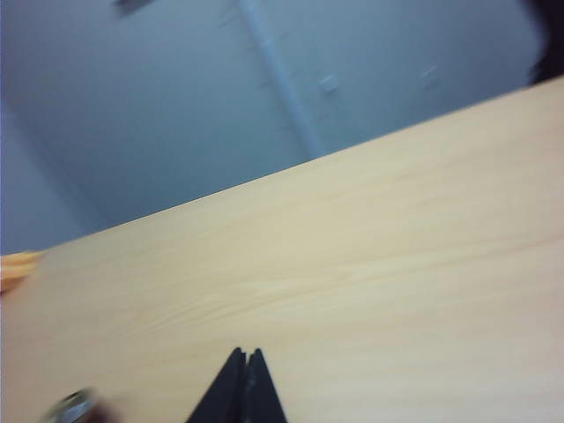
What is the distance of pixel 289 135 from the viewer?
6.889ft

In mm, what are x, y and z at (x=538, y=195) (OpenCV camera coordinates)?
(241, -15, 388)

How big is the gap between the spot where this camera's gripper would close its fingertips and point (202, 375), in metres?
0.308

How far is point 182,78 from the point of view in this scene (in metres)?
2.073

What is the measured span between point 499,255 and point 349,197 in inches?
9.65

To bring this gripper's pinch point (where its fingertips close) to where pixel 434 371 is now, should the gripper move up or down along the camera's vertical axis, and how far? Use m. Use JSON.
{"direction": "down", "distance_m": 0.071}

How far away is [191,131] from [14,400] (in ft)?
6.122

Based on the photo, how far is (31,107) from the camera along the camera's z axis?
7.662 ft

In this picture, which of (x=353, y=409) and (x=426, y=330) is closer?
(x=353, y=409)

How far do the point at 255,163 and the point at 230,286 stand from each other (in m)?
1.783

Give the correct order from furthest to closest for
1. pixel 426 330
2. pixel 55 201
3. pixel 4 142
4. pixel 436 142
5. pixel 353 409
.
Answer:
1. pixel 55 201
2. pixel 4 142
3. pixel 436 142
4. pixel 426 330
5. pixel 353 409

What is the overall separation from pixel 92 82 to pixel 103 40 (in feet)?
0.798

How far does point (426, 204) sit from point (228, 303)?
0.834 feet

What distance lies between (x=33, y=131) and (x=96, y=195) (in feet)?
1.659

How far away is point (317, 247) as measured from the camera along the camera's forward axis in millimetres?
480

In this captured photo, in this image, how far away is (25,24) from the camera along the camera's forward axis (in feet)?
6.859

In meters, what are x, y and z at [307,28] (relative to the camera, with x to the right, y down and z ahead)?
(0.095, -0.825, 1.827)

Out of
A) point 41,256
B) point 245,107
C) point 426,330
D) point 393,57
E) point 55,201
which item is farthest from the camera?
point 55,201

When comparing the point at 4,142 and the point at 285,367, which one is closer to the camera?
the point at 285,367

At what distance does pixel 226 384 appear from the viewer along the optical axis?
0.274 ft

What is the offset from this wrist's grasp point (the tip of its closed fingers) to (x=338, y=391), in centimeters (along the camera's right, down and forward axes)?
(4.6, 9.4, 19.5)

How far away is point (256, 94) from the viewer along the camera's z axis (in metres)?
2.032

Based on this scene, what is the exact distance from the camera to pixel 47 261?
0.986 meters

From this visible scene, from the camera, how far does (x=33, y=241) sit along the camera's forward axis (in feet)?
7.506

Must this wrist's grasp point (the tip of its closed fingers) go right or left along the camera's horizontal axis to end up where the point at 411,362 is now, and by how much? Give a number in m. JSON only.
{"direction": "right", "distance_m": 0.097}

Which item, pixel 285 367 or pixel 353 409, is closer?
pixel 353 409

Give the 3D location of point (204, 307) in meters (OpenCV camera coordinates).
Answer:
(-0.098, 0.115, 0.476)
